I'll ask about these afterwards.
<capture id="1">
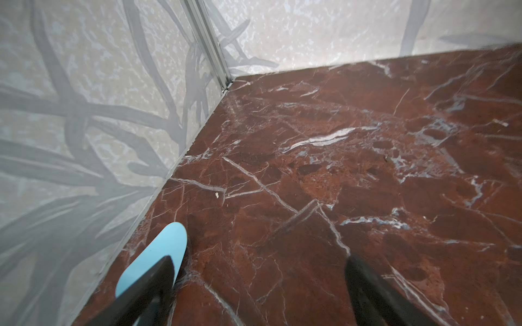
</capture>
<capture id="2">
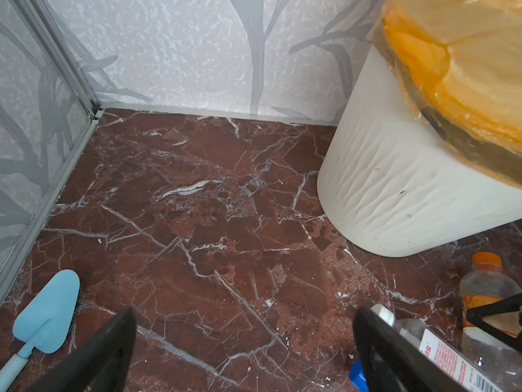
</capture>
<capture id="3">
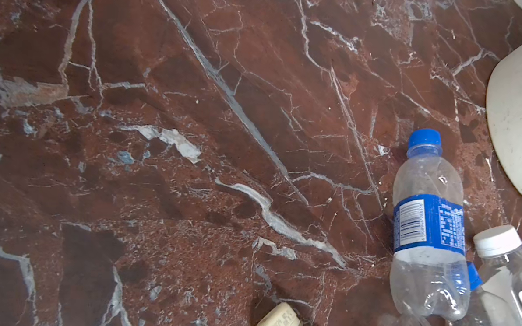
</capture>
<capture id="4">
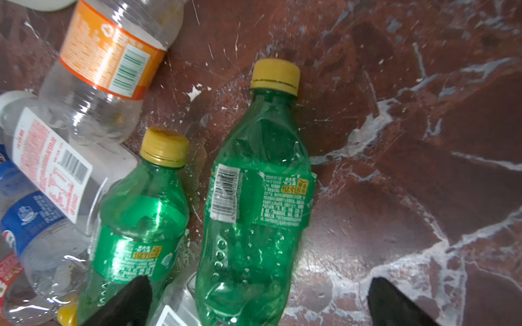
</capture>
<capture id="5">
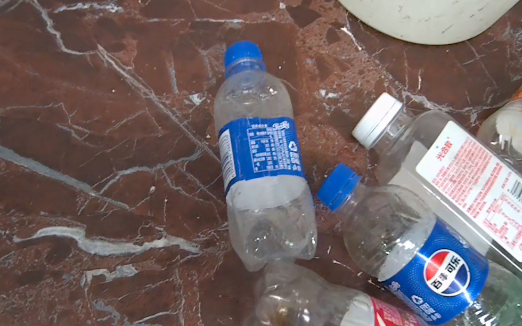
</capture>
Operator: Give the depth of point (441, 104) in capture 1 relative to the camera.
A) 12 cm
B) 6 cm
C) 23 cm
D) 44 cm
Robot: C
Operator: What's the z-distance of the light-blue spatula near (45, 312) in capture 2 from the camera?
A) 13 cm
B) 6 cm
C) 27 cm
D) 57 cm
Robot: C
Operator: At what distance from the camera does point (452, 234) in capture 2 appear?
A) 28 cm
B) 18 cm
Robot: A
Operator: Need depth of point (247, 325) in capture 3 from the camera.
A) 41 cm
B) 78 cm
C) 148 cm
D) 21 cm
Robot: D
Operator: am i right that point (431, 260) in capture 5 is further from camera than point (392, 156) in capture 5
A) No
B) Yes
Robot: A
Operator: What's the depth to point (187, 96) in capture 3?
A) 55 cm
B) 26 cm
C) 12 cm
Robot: B
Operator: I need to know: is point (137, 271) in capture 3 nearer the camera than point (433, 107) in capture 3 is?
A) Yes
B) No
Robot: A
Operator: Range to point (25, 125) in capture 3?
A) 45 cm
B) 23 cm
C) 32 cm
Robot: B
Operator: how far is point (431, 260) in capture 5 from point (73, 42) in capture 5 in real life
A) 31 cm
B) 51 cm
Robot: A
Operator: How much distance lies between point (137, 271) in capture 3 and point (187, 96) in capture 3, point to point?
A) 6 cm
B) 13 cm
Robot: B
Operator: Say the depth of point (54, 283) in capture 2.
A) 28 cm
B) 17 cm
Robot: A
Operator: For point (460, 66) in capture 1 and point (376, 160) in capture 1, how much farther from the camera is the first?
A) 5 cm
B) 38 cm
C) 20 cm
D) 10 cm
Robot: A
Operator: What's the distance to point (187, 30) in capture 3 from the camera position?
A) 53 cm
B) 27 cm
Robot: B
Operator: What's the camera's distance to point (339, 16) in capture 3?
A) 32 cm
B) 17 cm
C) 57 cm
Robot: A
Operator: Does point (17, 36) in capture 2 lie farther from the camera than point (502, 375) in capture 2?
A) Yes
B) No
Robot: A
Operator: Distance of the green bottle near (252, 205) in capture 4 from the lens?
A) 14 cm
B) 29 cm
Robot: A
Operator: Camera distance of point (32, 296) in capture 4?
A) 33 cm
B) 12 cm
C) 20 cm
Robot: C
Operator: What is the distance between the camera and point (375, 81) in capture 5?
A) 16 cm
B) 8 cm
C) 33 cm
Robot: C
